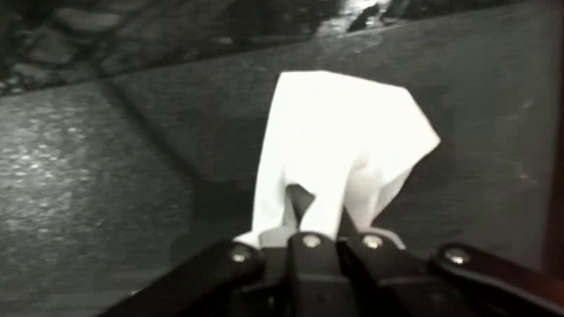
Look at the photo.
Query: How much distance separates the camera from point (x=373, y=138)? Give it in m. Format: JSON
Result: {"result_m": 0.150}
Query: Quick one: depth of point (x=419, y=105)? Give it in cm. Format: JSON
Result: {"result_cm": 17.6}
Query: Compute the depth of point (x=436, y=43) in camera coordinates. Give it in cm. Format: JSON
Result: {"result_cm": 17.4}
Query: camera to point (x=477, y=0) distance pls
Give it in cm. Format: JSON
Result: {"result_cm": 17.3}
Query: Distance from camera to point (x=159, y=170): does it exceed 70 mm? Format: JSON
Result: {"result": true}
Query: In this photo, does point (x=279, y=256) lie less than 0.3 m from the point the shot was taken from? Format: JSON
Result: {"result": true}
